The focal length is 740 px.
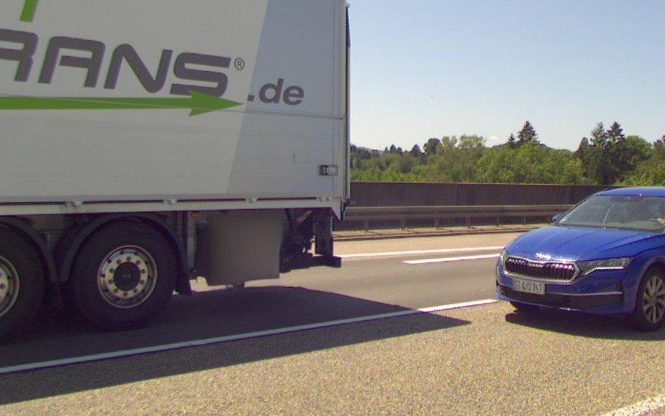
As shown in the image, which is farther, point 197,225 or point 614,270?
point 197,225

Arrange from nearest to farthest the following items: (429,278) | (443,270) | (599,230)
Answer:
(599,230), (429,278), (443,270)

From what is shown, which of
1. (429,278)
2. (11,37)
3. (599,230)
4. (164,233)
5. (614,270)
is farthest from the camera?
(429,278)

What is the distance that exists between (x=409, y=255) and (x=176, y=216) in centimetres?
629

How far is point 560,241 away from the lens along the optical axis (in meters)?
7.77

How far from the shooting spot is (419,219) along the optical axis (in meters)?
22.1

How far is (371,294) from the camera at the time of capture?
978 cm

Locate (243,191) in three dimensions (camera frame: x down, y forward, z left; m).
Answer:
(-0.17, 8.07, 0.95)

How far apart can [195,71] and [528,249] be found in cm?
396

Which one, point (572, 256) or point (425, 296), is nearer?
point (572, 256)

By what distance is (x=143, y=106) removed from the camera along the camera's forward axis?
292 inches

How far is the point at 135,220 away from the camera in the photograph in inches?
314

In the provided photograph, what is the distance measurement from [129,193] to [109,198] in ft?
0.63

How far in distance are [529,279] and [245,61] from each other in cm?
375

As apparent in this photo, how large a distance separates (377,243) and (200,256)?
9226 mm

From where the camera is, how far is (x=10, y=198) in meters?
6.67

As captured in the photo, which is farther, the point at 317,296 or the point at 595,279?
the point at 317,296

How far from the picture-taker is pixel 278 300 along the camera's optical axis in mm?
9161

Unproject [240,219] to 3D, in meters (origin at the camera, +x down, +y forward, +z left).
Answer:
(0.13, 8.86, 1.08)

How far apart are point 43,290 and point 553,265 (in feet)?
19.1

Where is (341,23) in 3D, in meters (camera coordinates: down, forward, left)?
(-2.11, 8.82, -0.11)

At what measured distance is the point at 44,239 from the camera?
7.46m

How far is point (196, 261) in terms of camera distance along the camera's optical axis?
8.34 metres
